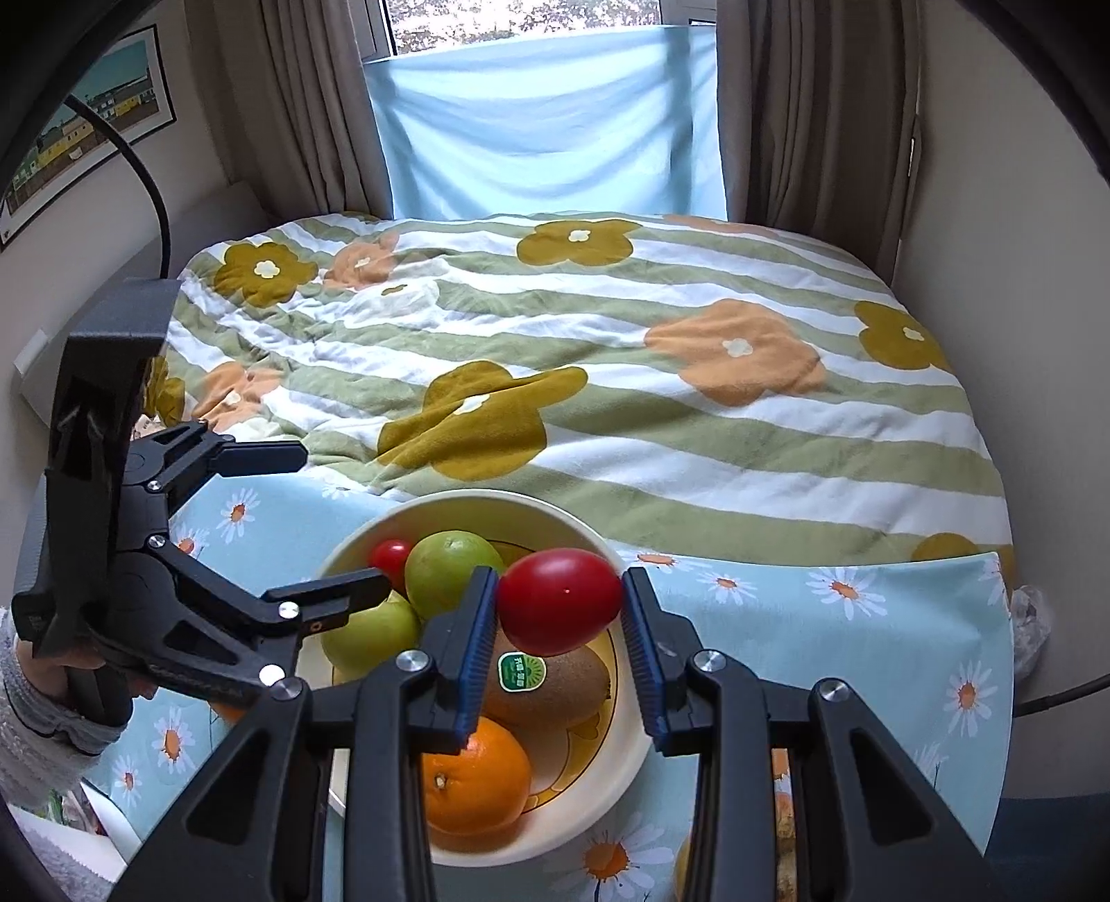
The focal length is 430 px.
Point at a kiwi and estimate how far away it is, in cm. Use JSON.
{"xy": [572, 690], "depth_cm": 16.6}
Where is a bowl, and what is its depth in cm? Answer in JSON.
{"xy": [583, 769], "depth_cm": 16.7}
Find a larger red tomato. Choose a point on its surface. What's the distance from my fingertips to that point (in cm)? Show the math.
Where the fingertips would meet: at (559, 591), depth ≈ 12.9 cm
Larger red tomato: at (556, 596), depth ≈ 10.1 cm
Forward = object depth - fingertip depth = 10.1 - 12.9 = -2.8 cm
Right of the fingertips ≈ -0.1 cm
Down from the fingertips ≈ -0.7 cm
Straight-line distance = sqrt(forward^2 + right^2 + down^2) = sqrt((-2.8)^2 + (-0.1)^2 + (-0.7)^2) = 2.9 cm
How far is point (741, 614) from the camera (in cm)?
21.2
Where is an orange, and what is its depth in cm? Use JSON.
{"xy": [476, 794], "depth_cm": 13.0}
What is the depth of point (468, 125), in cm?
99.0
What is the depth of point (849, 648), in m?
0.187
